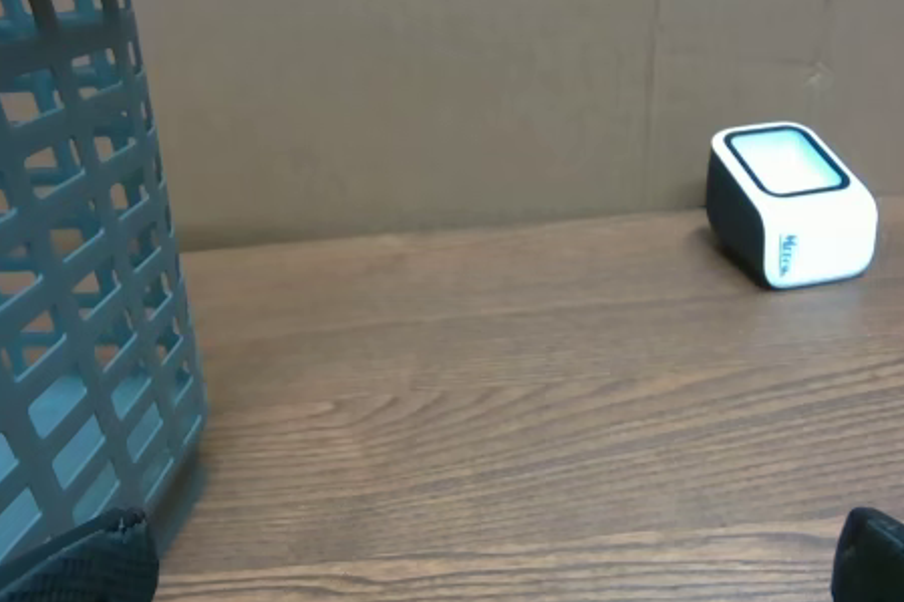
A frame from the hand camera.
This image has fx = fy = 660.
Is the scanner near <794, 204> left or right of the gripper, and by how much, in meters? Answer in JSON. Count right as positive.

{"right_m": 0.222}

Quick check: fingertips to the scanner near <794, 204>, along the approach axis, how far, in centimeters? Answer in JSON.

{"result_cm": 38.2}

